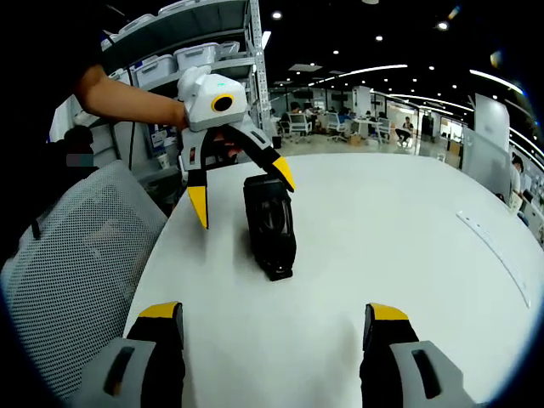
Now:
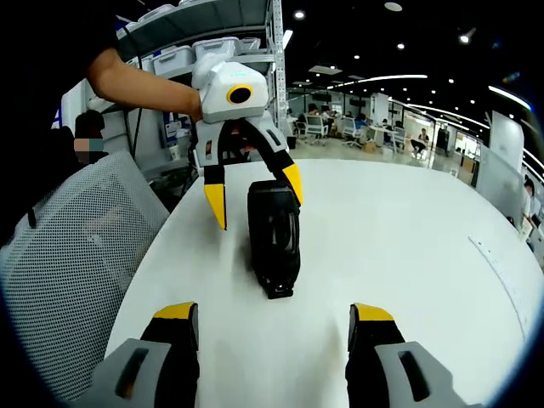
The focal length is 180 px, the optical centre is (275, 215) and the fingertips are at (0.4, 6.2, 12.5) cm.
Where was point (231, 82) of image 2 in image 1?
[214, 92]
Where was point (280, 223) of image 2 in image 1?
[274, 210]
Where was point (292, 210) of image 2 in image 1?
[284, 197]
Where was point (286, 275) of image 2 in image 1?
[285, 256]
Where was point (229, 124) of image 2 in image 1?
[213, 131]
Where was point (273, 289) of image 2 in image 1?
[274, 271]
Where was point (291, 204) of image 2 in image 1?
[282, 192]
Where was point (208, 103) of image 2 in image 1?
[195, 113]
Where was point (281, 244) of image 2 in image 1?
[277, 228]
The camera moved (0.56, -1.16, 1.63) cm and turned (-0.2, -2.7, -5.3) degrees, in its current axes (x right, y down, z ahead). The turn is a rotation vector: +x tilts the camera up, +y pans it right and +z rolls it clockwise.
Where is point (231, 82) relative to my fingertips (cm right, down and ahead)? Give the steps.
Match in image 1: (214, 92)
Lens distortion: too large to triangulate
Depth ≈ 14.0 cm
Right of the camera ≈ -4.4 cm
Down from the camera ≈ -13.4 cm
From the fingertips = (right, down, depth) - fingertips = (-4.4, -13.4, 14.0) - (0.4, 6.2, 12.5) = (-4.8, -19.6, 1.5) cm
Would the fingertips close on that exact spot? no
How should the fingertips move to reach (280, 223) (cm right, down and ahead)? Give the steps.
Match in image 1: (274, 210)
Lens distortion: too large to triangulate
Depth ≈ 15.3 cm
Right of the camera = (x - centre x) · depth / focal length = (280 - 275) · 15.3 / 180 = 0.4 cm
Down from the camera = (y - centre y) · depth / focal length = (223 - 215) · 15.3 / 180 = 0.7 cm
From the fingertips = (right, down, depth) - fingertips = (0.4, 0.7, 15.3) - (0.4, 6.2, 12.5) = (0.0, -5.5, 2.8) cm
Would the fingertips close on that exact spot? no
